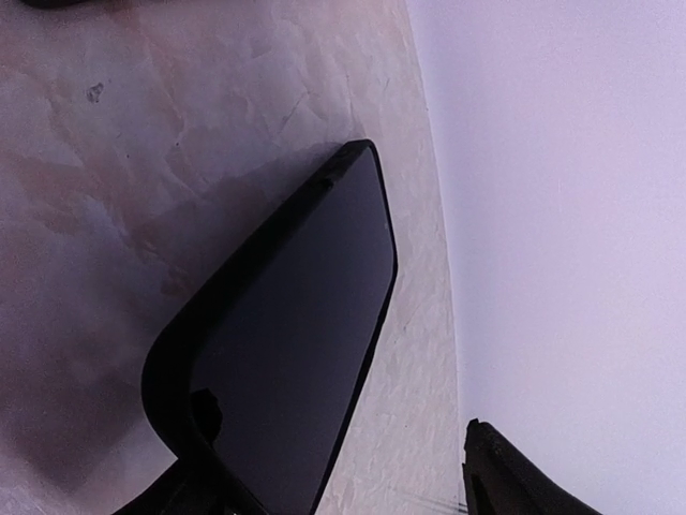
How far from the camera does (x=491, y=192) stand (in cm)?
30.2

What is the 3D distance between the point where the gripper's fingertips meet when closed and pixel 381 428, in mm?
162

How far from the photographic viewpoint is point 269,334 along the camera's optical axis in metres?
0.092

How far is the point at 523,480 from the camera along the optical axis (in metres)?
0.062

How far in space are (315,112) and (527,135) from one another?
19.0 centimetres

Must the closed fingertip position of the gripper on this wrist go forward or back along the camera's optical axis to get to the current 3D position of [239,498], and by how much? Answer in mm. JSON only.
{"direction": "back", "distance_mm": 24}

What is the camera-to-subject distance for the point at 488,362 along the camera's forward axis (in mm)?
419

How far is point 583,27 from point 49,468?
1.128ft

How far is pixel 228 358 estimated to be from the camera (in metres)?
0.077

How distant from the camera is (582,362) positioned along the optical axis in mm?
346

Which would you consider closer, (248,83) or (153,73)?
(153,73)

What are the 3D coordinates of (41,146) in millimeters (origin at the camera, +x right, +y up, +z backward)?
(-70, 26, -65)

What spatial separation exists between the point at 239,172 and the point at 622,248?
305 mm

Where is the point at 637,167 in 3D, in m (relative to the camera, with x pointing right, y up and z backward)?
(0.221, 0.068, -0.221)

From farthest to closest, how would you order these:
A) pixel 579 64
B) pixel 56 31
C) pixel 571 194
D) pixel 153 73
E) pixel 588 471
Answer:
pixel 588 471
pixel 571 194
pixel 579 64
pixel 153 73
pixel 56 31

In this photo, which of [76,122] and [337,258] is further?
[337,258]

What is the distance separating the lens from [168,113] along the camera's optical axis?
3.73 inches

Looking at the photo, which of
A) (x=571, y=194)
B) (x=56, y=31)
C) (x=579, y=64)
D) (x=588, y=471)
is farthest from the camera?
(x=588, y=471)

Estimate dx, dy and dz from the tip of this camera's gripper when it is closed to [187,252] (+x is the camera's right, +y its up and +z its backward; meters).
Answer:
(-0.048, 0.052, -0.012)

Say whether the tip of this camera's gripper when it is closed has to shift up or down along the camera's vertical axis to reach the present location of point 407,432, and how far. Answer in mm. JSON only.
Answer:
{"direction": "down", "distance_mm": 93}

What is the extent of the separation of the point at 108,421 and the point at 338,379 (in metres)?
0.082

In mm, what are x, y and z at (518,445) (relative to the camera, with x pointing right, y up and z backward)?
(265, -286, -488)

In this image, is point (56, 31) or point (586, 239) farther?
point (586, 239)

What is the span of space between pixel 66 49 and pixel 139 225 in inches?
2.03

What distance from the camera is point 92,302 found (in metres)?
0.082

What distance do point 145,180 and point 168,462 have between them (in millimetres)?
89

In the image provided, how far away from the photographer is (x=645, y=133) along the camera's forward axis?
0.669 ft
